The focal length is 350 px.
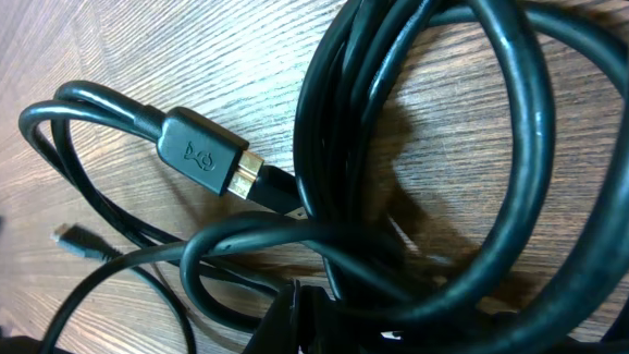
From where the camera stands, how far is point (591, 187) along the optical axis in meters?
0.083

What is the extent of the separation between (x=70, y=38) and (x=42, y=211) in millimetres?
192

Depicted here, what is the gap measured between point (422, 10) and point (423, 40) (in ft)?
0.035

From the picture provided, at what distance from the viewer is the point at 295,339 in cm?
6.5

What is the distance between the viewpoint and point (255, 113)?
14.3 cm

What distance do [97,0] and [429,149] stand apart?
217mm

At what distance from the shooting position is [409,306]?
0.087 metres

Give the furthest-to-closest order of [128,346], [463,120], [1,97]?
[1,97] → [128,346] → [463,120]

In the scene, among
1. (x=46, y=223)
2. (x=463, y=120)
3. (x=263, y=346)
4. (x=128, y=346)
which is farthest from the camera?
(x=46, y=223)

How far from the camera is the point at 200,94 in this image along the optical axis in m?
0.162

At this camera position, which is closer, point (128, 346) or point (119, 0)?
point (119, 0)

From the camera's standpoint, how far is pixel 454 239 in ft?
0.342

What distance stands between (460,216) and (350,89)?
0.048 meters

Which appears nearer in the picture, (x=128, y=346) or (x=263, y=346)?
(x=263, y=346)

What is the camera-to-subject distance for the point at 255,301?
0.163m

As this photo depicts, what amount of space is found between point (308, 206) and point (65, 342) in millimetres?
403

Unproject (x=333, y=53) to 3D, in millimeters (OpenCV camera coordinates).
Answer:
(6, -36, 102)

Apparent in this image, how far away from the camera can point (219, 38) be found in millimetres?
149

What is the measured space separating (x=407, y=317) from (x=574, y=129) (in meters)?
0.059

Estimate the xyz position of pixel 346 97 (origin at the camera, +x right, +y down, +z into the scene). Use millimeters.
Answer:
(10, -24, 105)

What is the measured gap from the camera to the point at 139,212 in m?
0.216

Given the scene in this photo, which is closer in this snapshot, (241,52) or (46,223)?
(241,52)

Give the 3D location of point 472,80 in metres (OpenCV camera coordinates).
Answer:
(0.042, -0.026, 0.094)
